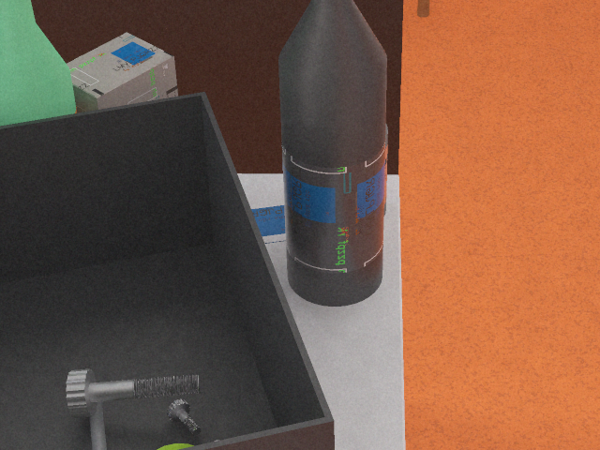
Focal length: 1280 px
Question: Could you work out the distance between the bolt located at x=182, y=414 and the spot at pixel x=273, y=189? I need it in cm.
Answer: Approximately 32.4 cm.

Question: At what distance from the camera does the bolt located at x=182, y=414 appear? I need it in cm.
Answer: Approximately 103.3 cm.

Question: Is the spot at pixel x=331, y=232 nearer to the point the photo was taken from than the spot at pixel x=582, y=106? Yes or no?
Answer: Yes.

Question: the depth at the spot at pixel x=273, y=189? I need it in cm.
Answer: Approximately 128.8 cm.

Question: I'd like the distance from the camera to the spot at pixel x=13, y=382. I need it in cm.
Answer: Approximately 108.4 cm.

Question: depth from camera for the spot at pixel x=53, y=364
I need it in cm.
Answer: Approximately 110.0 cm.

Question: Quick one: depth of the spot at pixel x=324, y=250? I need it in cm.
Answer: Approximately 111.1 cm.

